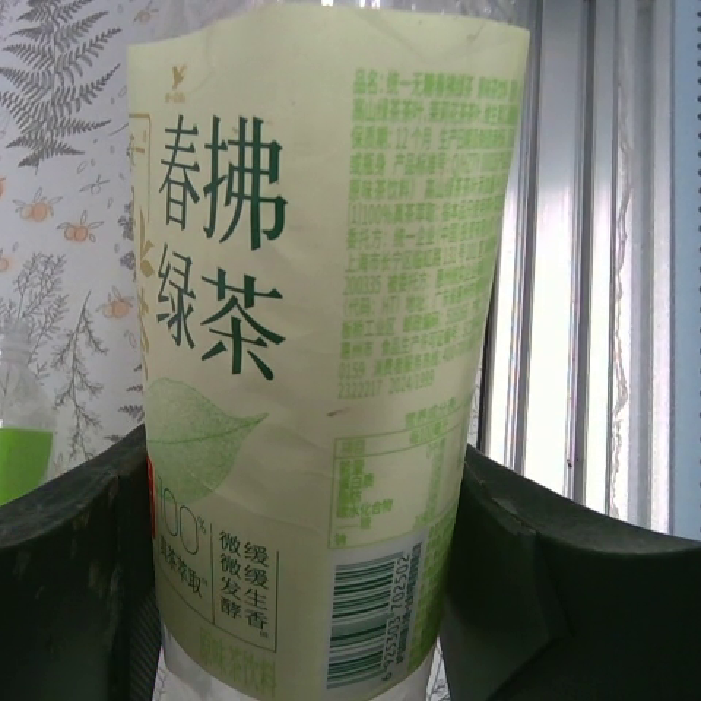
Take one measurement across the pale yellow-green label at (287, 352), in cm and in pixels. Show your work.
Real span ≈ 4.9 cm
Opposite edges: (143, 344), (477, 364)
Span in pixels = sqrt((477 - 143)^2 + (364 - 344)^2) = 335 px
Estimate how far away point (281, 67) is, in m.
0.058
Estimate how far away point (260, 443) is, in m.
0.074
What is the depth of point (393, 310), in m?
0.067
